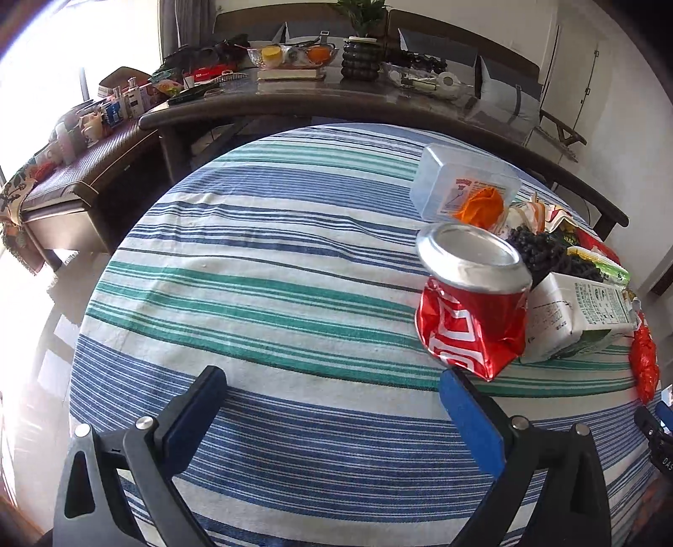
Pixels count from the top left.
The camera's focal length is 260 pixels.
> I want to know how far the crushed red can located at (470, 303) is from the camera.
Options: 3.7 inches | 7.4 inches | 1.9 inches
3.7 inches
> Of the dark table located at (336, 92) and the striped tablecloth located at (274, 261), which has the smaller depth?
Options: the dark table | the striped tablecloth
the striped tablecloth
> Please compare the surface at (431, 293) and the surface at (519, 126) and say which is nearer to the camera.
Options: the surface at (431, 293) | the surface at (519, 126)
the surface at (431, 293)
